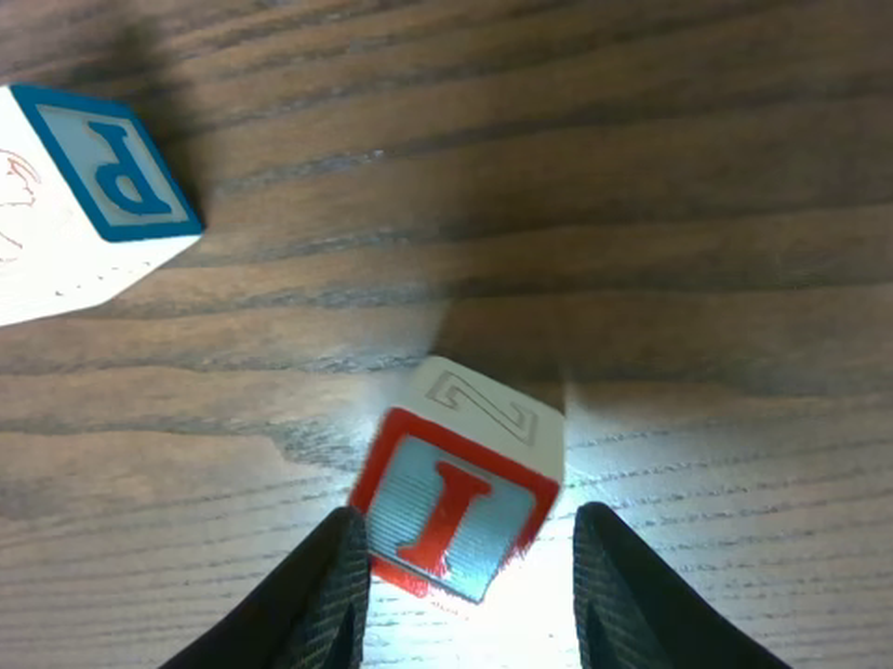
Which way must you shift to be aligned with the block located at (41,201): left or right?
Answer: Hmm, left.
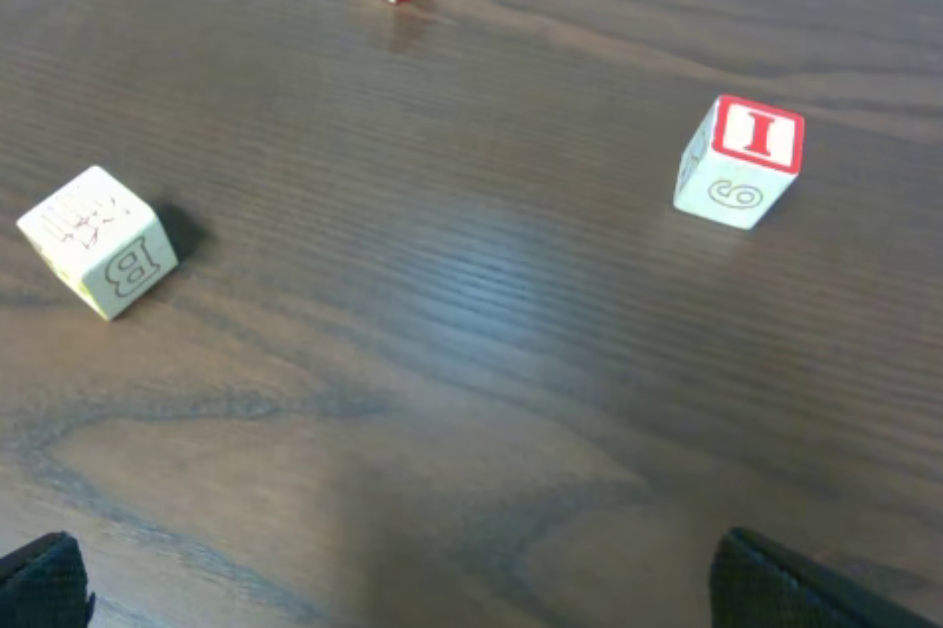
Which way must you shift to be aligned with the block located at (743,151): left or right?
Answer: Hmm, right.
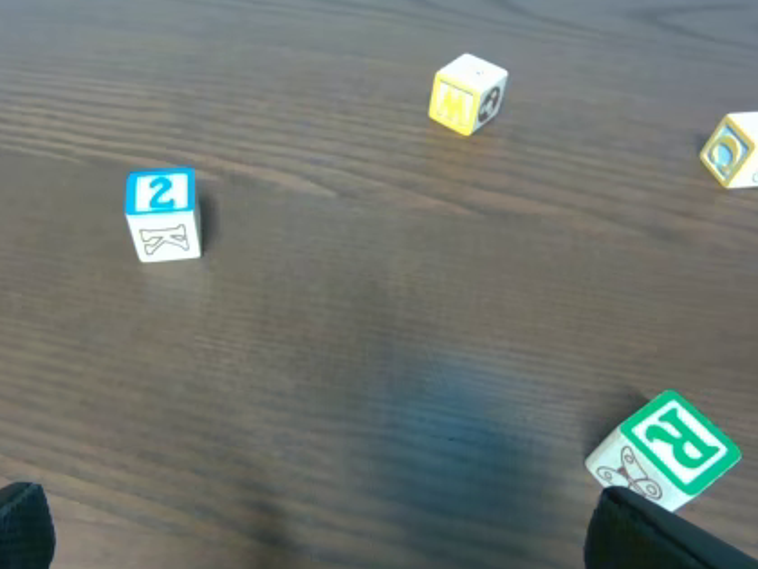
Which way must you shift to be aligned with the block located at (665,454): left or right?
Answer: Hmm, right.
